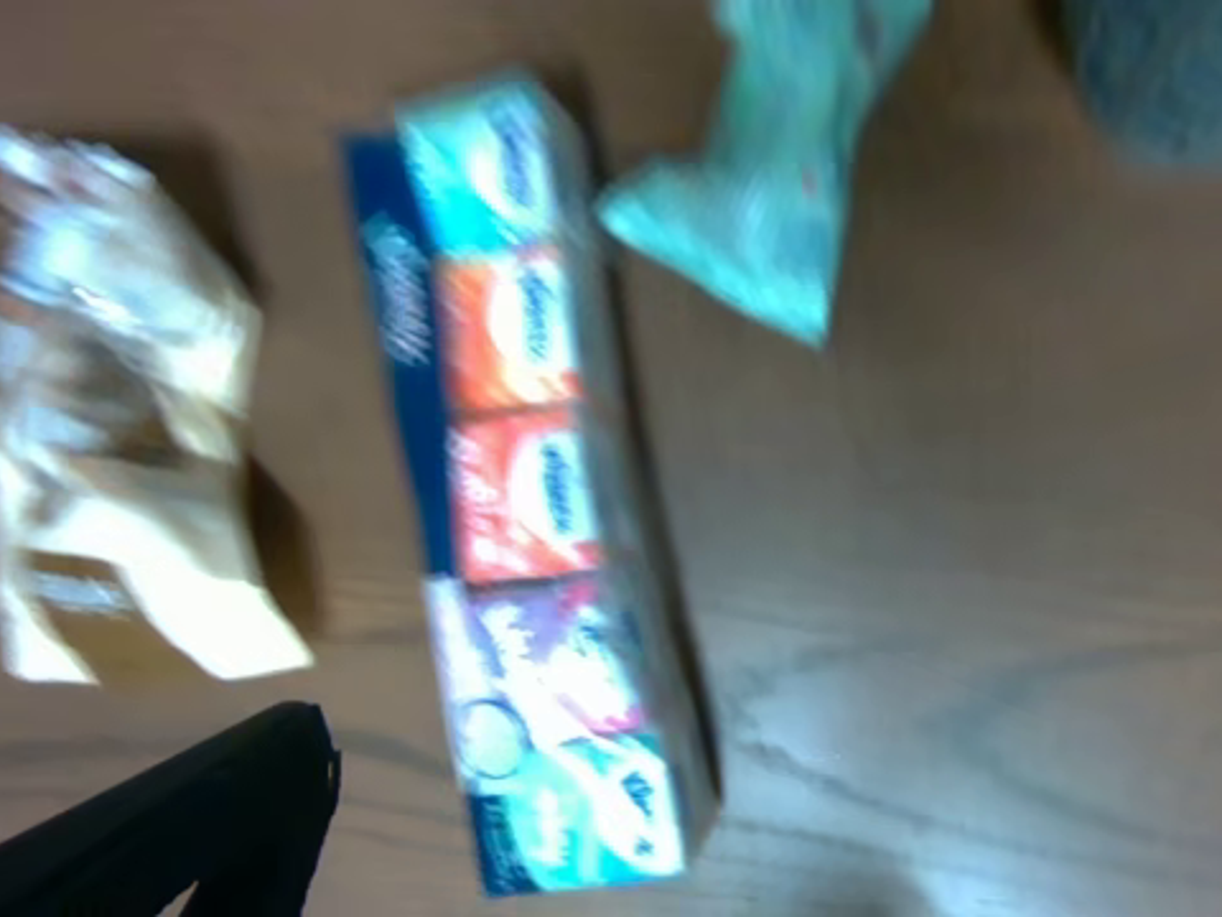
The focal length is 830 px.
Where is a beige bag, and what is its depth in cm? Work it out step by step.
Pixel: (113, 355)
Opposite edges: (73, 142), (154, 674)
Size in the image = √((154 - 73)² + (674 - 142)²) = 538 px
True size ≈ 21.4 cm
Distance = focal length · true size / size in the image = 830 · 21.4 / 538 = 33.0 cm
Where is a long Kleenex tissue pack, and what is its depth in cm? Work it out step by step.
Pixel: (571, 714)
Opposite edges: (421, 510), (633, 467)
Size in the image = √((633 - 421)² + (510 - 467)²) = 216 px
True size ≈ 7.3 cm
Distance = focal length · true size / size in the image = 830 · 7.3 / 216 = 28.1 cm
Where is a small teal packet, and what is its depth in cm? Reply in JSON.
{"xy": [734, 215], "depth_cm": 28.0}
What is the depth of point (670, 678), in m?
0.296
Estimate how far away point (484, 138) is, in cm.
26.7
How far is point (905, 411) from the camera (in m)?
0.308
